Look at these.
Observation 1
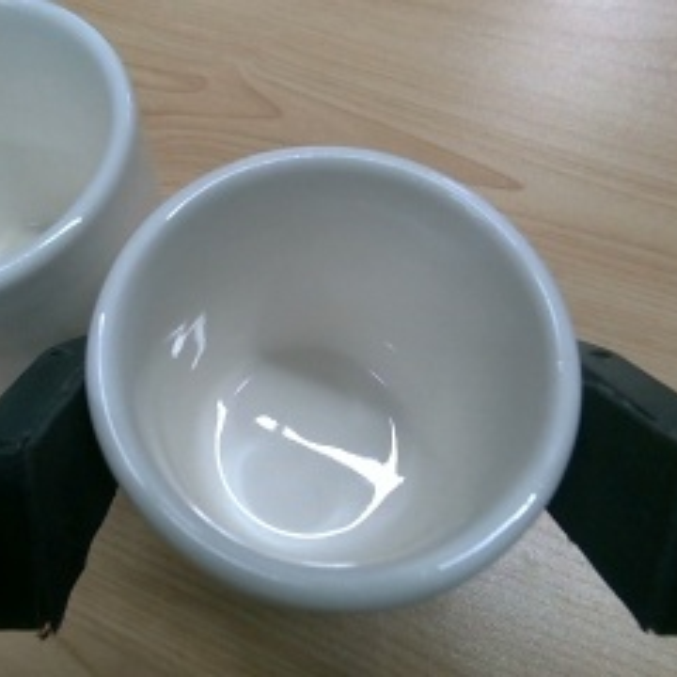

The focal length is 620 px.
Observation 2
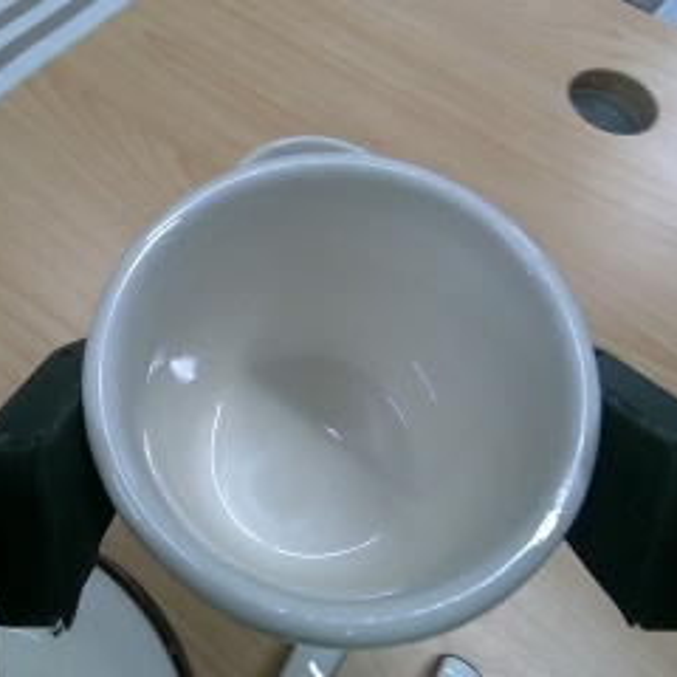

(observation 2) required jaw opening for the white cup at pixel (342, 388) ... 2.2 inches.
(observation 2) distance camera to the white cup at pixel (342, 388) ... 3.8 inches.
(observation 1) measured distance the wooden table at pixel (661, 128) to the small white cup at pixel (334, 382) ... 5.7 inches.
